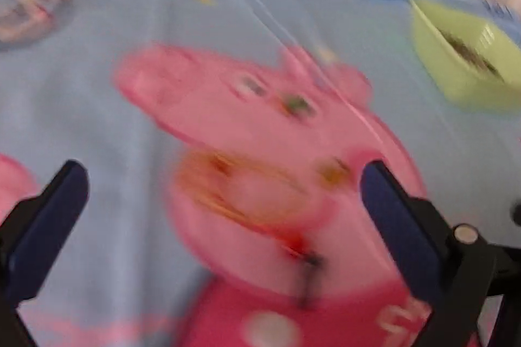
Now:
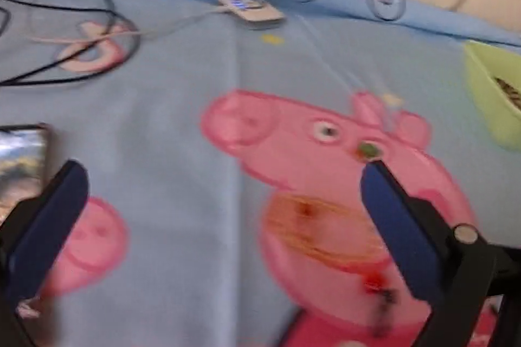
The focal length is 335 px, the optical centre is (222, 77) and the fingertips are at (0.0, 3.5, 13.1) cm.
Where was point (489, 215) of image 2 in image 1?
[438, 176]
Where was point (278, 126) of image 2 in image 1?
[196, 80]
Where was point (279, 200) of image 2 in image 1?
[193, 156]
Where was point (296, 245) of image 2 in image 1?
[209, 204]
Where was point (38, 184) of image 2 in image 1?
out of view
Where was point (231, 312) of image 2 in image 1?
[133, 275]
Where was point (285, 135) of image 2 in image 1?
[203, 89]
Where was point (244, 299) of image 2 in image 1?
[151, 263]
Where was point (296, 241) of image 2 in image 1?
[210, 200]
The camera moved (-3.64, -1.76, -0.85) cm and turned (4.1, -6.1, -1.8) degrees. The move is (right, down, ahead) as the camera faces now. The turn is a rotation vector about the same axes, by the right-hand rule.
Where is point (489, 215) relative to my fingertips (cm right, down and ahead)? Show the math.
Same point in image 1: (438, 176)
Lens distortion: too large to triangulate
Estimated depth ≈ 19.4 cm
Right of the camera ≈ 22.2 cm
Down from the camera ≈ 11.5 cm
Offset = (right, down, depth) - fingertips = (22.2, 11.5, 19.4) - (0.0, 3.5, 13.1) = (22.2, 8.0, 6.3) cm
Between the fingers? no
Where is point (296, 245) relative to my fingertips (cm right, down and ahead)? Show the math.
Same point in image 1: (209, 204)
Lens distortion: too large to triangulate
Estimated depth ≈ 18.2 cm
Right of the camera ≈ 4.5 cm
Down from the camera ≈ 10.2 cm
Offset = (right, down, depth) - fingertips = (4.5, 10.2, 18.2) - (0.0, 3.5, 13.1) = (4.5, 6.7, 5.1) cm
Between the fingers? no
